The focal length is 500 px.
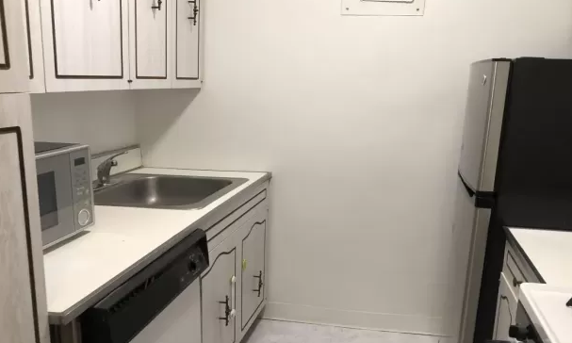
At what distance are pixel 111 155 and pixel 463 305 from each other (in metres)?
1.81

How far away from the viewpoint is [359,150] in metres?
2.72

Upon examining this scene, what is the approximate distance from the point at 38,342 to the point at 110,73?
3.64ft

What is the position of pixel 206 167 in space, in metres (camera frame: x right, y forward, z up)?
(-0.45, 2.91, 0.02)

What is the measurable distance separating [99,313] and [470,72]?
1883 mm

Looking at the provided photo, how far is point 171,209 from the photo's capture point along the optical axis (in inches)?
78.4

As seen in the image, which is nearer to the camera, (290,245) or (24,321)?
(24,321)

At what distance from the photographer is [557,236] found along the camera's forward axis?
70.1 inches

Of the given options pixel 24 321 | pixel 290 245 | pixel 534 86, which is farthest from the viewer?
pixel 290 245

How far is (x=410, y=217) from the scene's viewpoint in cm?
272

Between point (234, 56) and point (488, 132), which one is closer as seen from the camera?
point (488, 132)

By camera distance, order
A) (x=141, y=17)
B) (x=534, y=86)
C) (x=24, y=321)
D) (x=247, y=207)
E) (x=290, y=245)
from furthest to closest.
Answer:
(x=290, y=245)
(x=247, y=207)
(x=141, y=17)
(x=534, y=86)
(x=24, y=321)

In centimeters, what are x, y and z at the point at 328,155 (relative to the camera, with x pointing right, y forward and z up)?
(23, 276, 9)

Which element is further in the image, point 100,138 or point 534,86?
point 100,138

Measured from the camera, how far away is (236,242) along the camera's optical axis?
2.34 meters

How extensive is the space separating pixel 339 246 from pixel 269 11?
134cm

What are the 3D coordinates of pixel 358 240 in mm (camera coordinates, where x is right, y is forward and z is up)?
(411, 2813, -392)

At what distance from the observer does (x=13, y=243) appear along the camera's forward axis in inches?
38.9

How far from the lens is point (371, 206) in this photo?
2759mm

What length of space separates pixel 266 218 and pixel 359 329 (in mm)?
855

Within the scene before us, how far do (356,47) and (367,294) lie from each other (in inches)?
54.4

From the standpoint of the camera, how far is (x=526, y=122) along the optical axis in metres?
1.75

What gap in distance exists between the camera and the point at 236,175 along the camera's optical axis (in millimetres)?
2737
